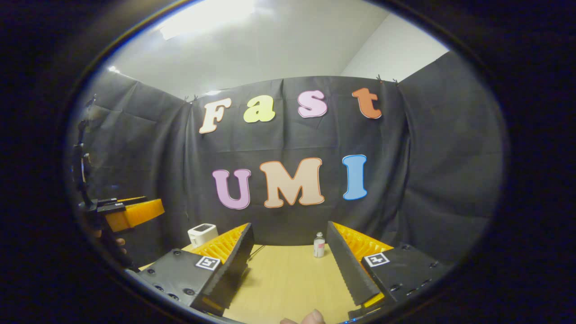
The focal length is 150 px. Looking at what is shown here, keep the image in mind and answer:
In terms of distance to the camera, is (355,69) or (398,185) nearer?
(398,185)

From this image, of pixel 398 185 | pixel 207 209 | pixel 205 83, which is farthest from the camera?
pixel 205 83

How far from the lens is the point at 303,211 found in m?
0.84

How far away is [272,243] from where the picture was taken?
0.85 metres

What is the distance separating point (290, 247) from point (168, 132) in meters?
1.33

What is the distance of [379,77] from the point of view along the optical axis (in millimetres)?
908

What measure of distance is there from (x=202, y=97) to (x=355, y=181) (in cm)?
146.5

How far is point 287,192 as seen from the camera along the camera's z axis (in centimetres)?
85.3

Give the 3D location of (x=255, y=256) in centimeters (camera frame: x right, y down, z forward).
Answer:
(-20.1, 62.7, 70.1)

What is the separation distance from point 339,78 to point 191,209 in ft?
5.34

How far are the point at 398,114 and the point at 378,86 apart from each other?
1.004 ft

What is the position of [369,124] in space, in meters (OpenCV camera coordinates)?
(0.531, -0.307, 0.805)

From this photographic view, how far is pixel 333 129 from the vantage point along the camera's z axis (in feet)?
2.76

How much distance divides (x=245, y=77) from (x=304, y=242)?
205.1 centimetres

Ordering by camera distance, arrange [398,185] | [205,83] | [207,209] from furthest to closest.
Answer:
[205,83], [207,209], [398,185]

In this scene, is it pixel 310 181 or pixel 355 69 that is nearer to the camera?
pixel 310 181

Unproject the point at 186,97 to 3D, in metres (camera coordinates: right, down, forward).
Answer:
(-1.042, -0.783, 1.034)

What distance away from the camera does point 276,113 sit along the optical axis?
89.3 centimetres

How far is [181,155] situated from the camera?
0.94m

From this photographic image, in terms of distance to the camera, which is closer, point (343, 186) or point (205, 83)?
point (343, 186)

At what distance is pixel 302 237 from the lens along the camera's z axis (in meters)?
0.84

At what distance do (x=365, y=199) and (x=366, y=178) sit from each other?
0.488 ft

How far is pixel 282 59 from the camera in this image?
1374 mm
